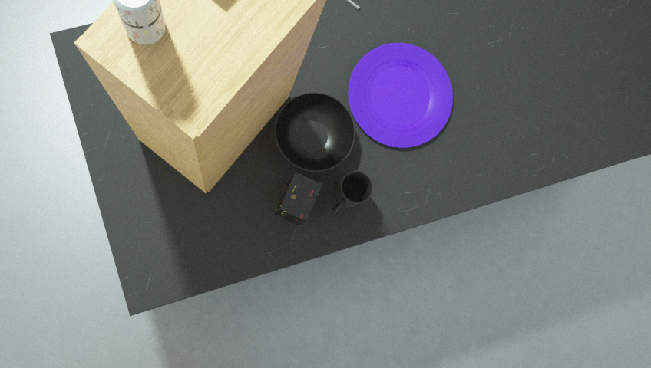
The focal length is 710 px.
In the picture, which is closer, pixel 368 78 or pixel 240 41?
pixel 240 41

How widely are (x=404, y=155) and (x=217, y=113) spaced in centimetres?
86.2

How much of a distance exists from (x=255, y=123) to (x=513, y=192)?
70.3 centimetres

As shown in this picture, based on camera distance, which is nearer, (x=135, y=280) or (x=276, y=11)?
(x=276, y=11)

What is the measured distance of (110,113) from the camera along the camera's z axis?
1.66 meters

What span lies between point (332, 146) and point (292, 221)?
209 millimetres

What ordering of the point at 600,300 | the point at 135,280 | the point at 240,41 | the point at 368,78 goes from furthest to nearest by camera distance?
the point at 600,300
the point at 368,78
the point at 135,280
the point at 240,41

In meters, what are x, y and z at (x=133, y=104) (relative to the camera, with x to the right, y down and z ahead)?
(-0.297, -0.123, 1.093)

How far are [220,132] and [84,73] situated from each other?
0.70m

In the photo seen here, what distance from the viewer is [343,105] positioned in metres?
1.67

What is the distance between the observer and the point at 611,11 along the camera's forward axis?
6.151 ft

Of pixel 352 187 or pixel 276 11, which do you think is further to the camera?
pixel 352 187

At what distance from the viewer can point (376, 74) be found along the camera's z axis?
175.7 centimetres

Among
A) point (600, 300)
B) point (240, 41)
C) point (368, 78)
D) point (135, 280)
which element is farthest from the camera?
point (600, 300)

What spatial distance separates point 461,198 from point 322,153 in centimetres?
36.6

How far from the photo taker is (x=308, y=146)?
1713 millimetres

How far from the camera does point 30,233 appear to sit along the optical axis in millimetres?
2269

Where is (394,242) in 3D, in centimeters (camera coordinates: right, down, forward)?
(23.6, 20.2, 243.6)

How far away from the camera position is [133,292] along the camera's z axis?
1.62m

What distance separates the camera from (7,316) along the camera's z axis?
2.23m

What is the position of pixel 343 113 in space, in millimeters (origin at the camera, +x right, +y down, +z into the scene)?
(43, -169, 1688)

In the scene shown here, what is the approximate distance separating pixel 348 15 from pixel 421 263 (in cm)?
100.4

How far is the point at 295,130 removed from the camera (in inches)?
67.41
